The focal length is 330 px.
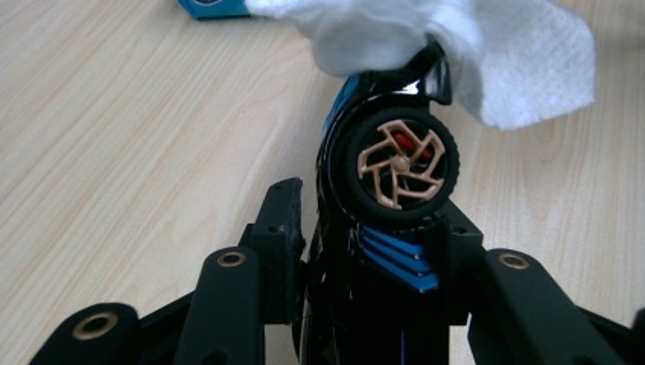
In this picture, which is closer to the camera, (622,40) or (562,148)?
(562,148)

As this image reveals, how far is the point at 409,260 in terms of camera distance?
0.073 metres

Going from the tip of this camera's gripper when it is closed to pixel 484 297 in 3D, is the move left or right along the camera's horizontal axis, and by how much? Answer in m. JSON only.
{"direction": "right", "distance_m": 0.022}

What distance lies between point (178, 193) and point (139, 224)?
2.7 cm

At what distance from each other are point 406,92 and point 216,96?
18.5 cm

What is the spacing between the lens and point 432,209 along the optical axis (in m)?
0.074

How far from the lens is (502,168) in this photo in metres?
0.188

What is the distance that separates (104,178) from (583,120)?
29.7cm

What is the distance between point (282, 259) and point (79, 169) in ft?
0.674

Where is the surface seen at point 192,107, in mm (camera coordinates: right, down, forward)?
(-90, -52, 228)

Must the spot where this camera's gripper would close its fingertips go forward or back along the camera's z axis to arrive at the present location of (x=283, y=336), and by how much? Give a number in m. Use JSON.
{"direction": "forward", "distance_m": 0.043}

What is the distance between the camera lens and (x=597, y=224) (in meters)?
0.169

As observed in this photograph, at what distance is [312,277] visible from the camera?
0.083m

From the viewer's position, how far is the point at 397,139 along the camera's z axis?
7.4 centimetres

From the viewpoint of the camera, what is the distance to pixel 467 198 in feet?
0.595

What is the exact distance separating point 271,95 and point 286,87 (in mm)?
12

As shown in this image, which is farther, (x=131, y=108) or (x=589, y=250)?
(x=131, y=108)

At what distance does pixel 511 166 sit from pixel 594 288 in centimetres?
7.1

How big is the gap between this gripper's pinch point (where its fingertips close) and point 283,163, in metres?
0.095

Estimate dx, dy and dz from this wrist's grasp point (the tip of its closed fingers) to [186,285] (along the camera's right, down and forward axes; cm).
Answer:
(-8.1, 4.6, 5.9)

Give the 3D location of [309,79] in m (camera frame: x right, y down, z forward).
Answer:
(-0.009, -0.072, 0.230)

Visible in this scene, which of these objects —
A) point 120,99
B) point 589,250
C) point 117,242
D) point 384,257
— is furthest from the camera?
point 120,99

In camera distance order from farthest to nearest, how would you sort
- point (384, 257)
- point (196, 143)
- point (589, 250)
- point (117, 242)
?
point (196, 143) → point (117, 242) → point (589, 250) → point (384, 257)

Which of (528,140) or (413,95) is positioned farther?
(528,140)

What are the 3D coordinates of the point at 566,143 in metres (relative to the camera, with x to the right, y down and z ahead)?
(0.143, -0.023, 0.191)

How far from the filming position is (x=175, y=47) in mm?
257

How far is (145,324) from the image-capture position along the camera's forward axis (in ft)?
0.199
